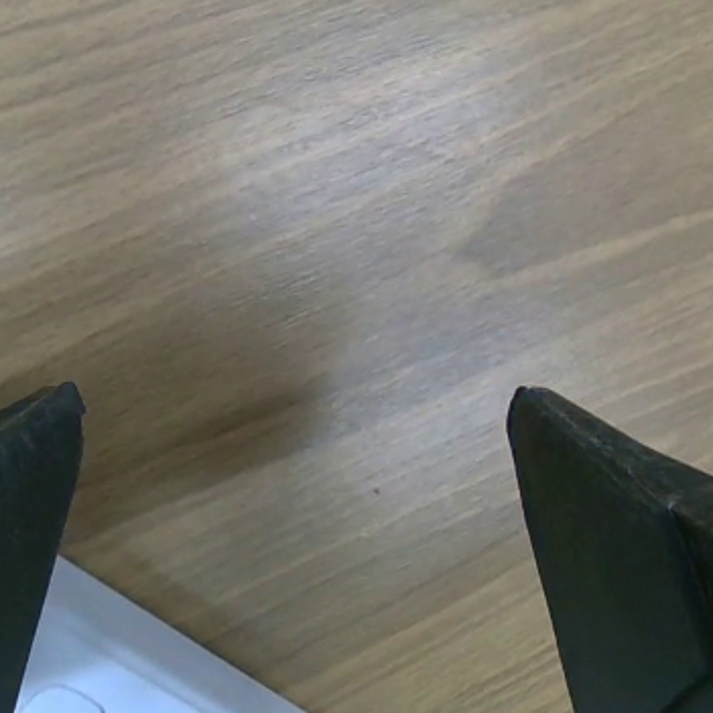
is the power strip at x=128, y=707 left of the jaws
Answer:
Yes
